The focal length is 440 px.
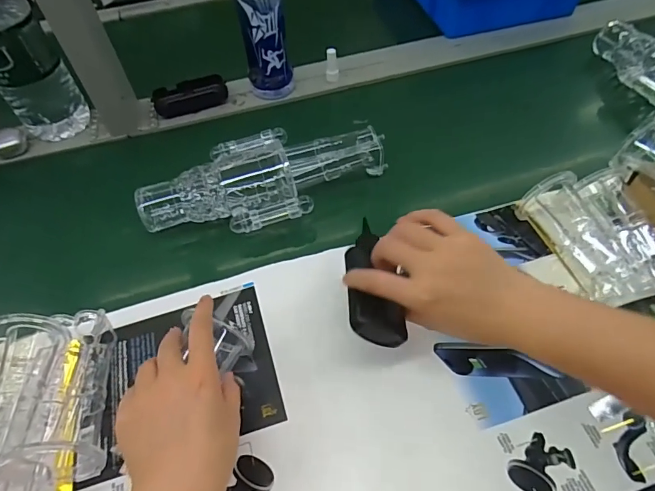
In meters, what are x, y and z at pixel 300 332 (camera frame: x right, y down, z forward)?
(-0.027, 0.085, 0.429)

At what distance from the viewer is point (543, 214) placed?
18.98 inches

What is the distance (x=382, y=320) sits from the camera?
0.363 m

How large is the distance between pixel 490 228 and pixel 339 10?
62.1 centimetres

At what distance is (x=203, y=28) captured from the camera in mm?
1000

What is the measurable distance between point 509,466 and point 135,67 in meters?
0.965

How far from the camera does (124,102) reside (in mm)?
612

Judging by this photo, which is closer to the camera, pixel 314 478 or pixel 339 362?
pixel 314 478

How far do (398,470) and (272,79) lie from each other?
53.8cm

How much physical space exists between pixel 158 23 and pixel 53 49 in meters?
0.406

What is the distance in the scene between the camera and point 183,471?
28.3 cm

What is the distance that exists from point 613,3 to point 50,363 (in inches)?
49.70

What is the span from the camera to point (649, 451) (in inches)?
14.29

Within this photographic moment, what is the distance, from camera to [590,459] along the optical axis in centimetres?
36.0

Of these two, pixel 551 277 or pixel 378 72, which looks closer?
pixel 551 277

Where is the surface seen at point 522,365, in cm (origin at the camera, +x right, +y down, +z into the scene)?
(18.3, 11.3, 41.0)

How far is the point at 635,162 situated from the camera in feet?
1.558

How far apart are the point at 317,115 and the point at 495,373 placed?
1.546 feet

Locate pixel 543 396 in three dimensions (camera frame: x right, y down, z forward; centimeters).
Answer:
(19.2, 13.4, 39.0)

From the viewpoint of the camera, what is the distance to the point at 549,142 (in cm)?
71.0

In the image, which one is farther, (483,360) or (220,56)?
(220,56)

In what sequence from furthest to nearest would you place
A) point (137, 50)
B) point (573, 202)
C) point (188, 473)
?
point (137, 50) > point (573, 202) > point (188, 473)

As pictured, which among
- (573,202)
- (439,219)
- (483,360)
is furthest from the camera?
(573,202)
